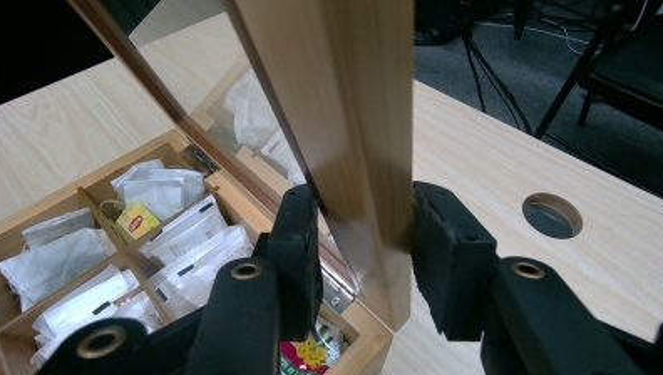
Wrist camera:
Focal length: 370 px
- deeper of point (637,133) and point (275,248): point (637,133)
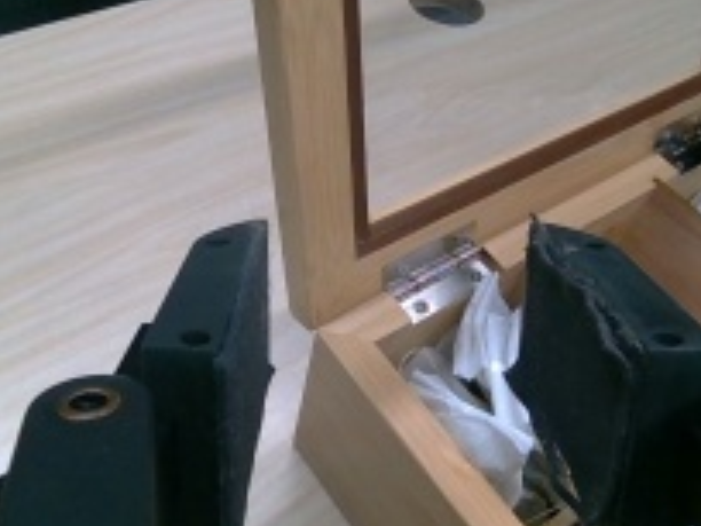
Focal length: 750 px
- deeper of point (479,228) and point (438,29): point (479,228)
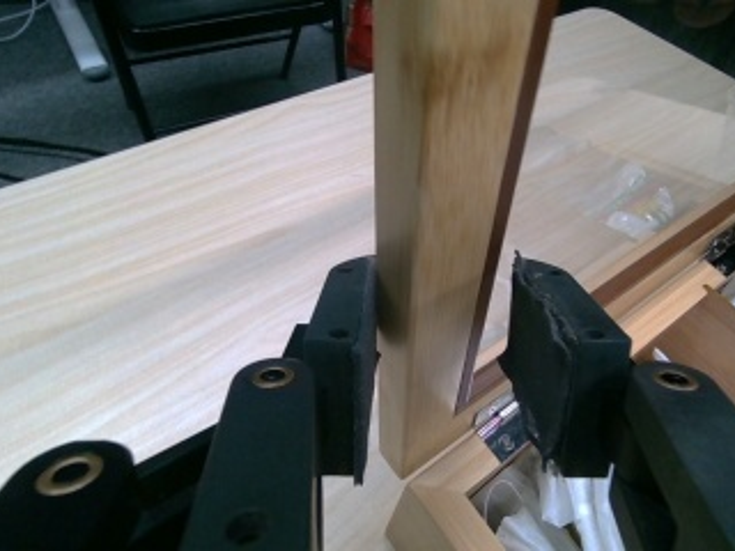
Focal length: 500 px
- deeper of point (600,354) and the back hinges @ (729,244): back hinges @ (729,244)
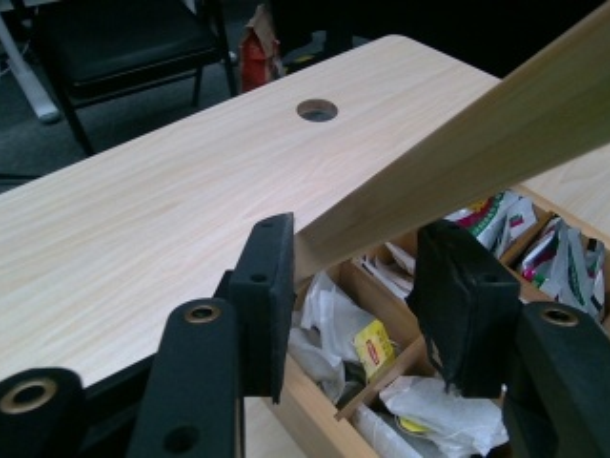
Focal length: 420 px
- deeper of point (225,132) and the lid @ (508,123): point (225,132)
